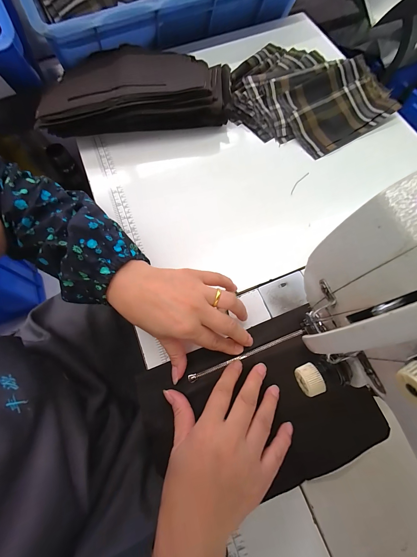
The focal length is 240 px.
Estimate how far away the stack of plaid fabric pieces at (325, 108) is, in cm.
42.2
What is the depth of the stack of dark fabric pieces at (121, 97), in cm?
40.5
